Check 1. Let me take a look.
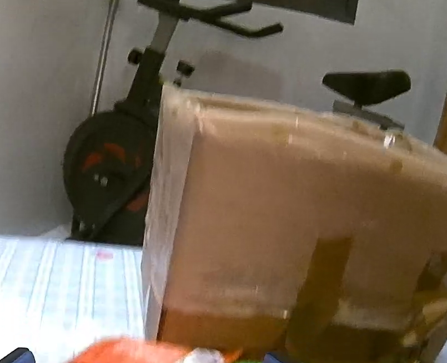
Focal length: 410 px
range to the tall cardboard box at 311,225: 0.24 meters.
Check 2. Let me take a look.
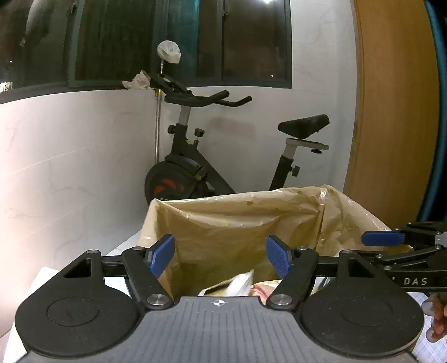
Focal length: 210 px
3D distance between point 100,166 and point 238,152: 0.80 meters.
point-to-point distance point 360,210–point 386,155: 0.38 meters.
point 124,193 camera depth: 1.18 meters.
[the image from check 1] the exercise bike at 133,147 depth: 1.25 meters.
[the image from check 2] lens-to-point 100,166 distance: 0.99 meters.
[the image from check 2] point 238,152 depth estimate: 1.25 meters.
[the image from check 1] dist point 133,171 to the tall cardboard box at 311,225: 1.07 meters.
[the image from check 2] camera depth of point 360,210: 0.25 meters.
